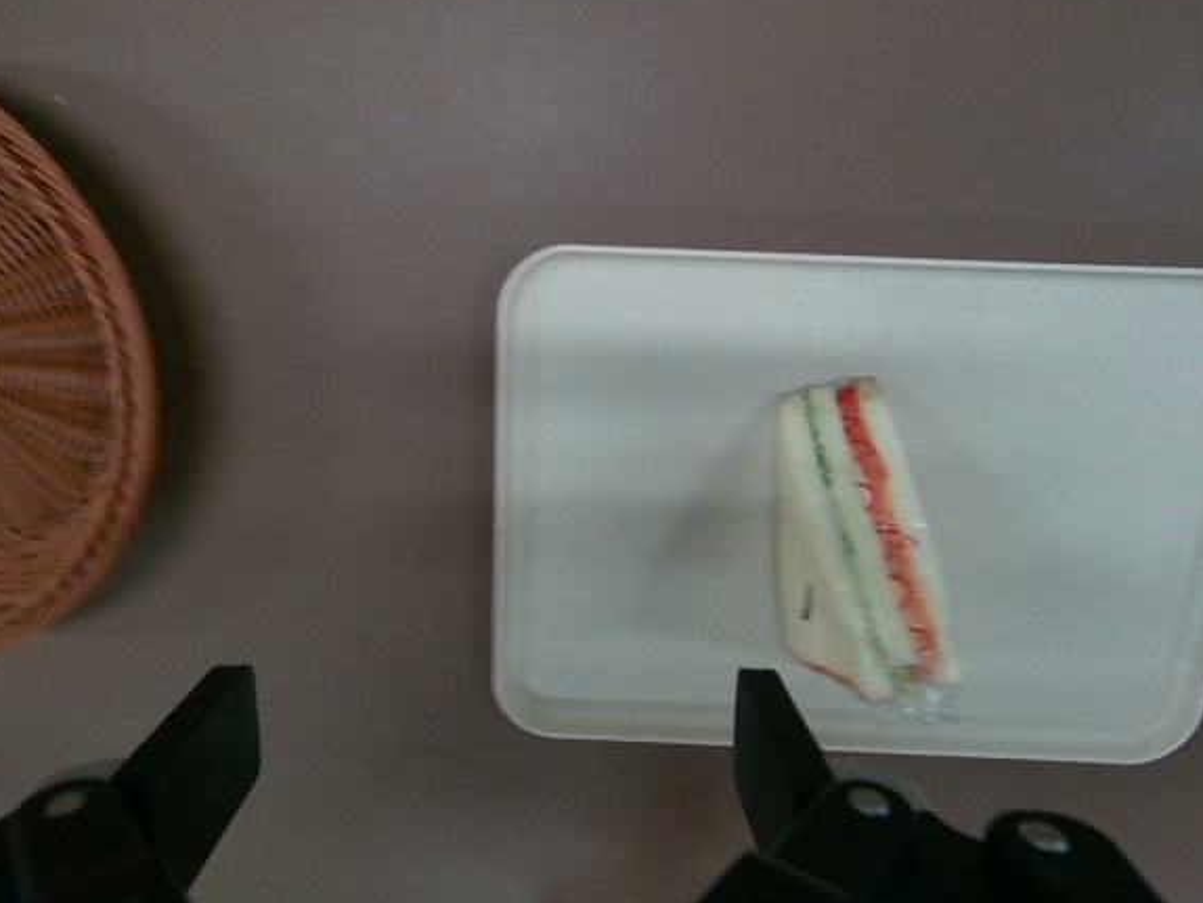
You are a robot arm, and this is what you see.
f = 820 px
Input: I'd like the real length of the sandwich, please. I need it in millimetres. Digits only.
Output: 145
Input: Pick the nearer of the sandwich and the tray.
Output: sandwich
